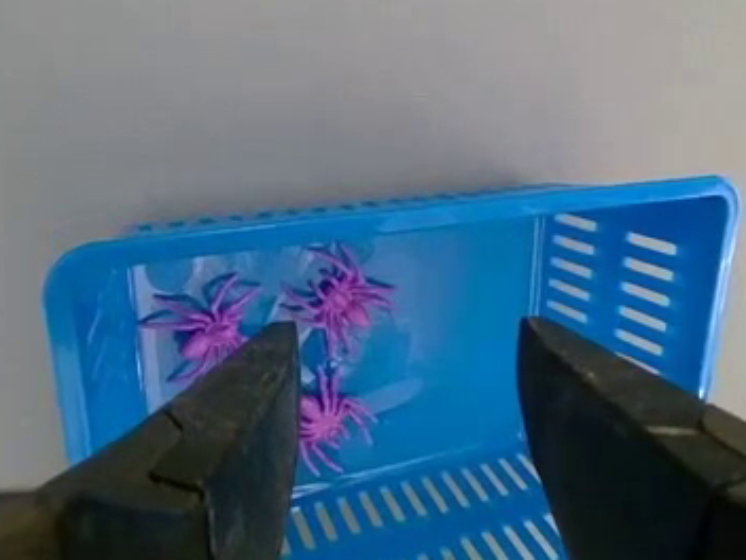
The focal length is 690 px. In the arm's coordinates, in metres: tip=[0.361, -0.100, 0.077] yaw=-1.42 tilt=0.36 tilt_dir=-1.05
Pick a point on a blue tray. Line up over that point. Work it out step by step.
Blue tray: at (407, 278)
Spot straight below the gripper: (278, 248)
Error right in the picture ≈ 0.038 m
Error up in the picture ≈ -0.013 m
Picture right, in the arm's axes = (cos(yaw), sin(yaw)) = (cos(-1.42), sin(-1.42)) = (0.150, -0.989)
Picture up, in the arm's axes = (-sin(yaw), cos(yaw)) = (0.989, 0.150)
Move = error right × picture right + error up × picture up = 0.038 × (0.150, -0.989) + (-0.013) × (0.989, 0.150) = (-0.007, -0.040) m
Goal = tip + move = (0.361, -0.100) + (-0.007, -0.040) = (0.354, -0.140) m
Distance to move = √((-0.007)² + (-0.040)²) = 0.041 m
Lined up before moving (within 0.02 m)? 0.041 ≥ 0.02, so no
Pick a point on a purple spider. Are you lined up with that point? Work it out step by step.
Purple spider: at (204, 321)
Spot straight below the gripper: (278, 248)
Error right in the picture ≈ -0.020 m
Error up in the picture ≈ -0.018 m
Picture right, in the arm's axes = (cos(yaw), sin(yaw)) = (cos(-1.42), sin(-1.42)) = (0.150, -0.989)
Picture up, in the arm's axes = (-sin(yaw), cos(yaw)) = (0.989, 0.150)
Move = error right × picture right + error up × picture up = -0.020 × (0.150, -0.989) + (-0.018) × (0.989, 0.150) = (-0.021, 0.017) m
Goal = tip + move = (0.361, -0.100) + (-0.021, 0.017) = (0.340, -0.083) m
Distance to move = √((-0.021)² + 0.017²) = 0.027 m
Lined up (within 0.02 m)? 0.027 ≥ 0.02, so no
